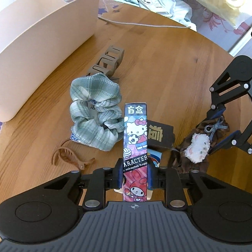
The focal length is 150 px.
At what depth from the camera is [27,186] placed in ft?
0.504

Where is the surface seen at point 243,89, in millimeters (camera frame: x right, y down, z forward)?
(163, -52, 147)

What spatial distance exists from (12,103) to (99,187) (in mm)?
180

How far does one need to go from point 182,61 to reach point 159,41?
6.9 centimetres

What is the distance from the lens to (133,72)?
0.235 metres

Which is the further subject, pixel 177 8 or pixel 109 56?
pixel 177 8

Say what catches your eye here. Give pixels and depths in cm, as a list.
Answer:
- pale green plaid scrunchie [94,114]: 15.5 cm
- brown clip [67,157]: 17.7 cm
- large cream-white bin [29,44]: 12.0 cm

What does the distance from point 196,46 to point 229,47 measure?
22.00 inches

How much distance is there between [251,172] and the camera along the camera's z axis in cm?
19.7

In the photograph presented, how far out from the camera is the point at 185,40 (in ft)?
0.975

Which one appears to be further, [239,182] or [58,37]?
[239,182]

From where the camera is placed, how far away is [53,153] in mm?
175

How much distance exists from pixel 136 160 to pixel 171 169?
38mm

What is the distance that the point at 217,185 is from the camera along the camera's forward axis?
6.9cm

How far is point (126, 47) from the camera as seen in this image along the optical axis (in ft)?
0.840

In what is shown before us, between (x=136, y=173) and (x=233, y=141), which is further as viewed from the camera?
(x=233, y=141)

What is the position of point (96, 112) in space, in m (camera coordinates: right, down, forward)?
(-0.033, -0.014, 0.156)

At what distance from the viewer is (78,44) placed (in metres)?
0.223
